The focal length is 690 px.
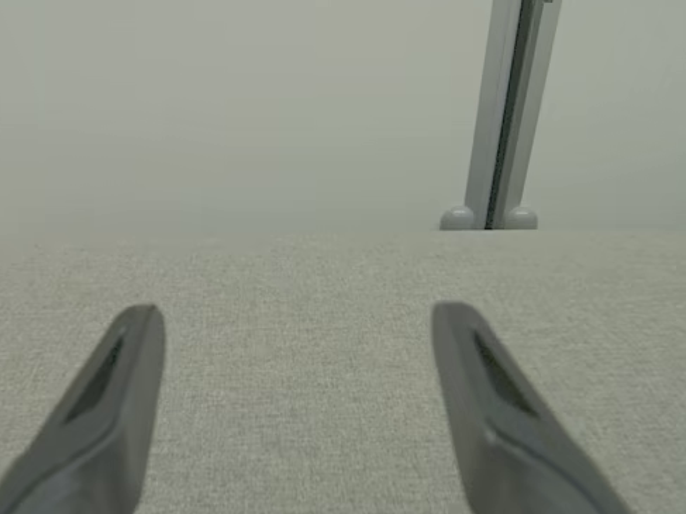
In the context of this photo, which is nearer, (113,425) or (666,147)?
(113,425)

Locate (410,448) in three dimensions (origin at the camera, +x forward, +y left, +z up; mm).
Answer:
(278, -28, -77)

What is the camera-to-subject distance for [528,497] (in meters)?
0.075

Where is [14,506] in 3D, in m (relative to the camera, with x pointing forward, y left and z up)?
(0.070, 0.034, -0.026)

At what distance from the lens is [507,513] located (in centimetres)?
7.8

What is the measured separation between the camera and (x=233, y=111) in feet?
2.455

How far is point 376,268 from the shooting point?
0.424m

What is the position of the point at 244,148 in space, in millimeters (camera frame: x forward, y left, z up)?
(768, 107, 121)

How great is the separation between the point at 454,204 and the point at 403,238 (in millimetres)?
374

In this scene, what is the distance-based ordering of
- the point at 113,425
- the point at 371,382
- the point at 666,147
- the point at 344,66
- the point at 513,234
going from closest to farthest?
the point at 113,425
the point at 371,382
the point at 513,234
the point at 344,66
the point at 666,147

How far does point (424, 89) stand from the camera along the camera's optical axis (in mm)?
756

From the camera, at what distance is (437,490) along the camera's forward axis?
0.259 metres

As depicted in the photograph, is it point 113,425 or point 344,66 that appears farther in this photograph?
point 344,66

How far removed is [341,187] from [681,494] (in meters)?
0.582

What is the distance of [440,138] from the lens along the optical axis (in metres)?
0.785

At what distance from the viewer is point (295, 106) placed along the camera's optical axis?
75.2 centimetres

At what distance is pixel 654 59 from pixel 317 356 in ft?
2.000

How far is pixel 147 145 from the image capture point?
29.78 inches

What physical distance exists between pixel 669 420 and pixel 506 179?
1.813 ft

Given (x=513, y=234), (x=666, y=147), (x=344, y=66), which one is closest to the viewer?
(x=513, y=234)

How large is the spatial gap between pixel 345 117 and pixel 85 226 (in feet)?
1.054

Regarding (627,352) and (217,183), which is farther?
(217,183)

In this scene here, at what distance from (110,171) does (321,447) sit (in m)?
0.577
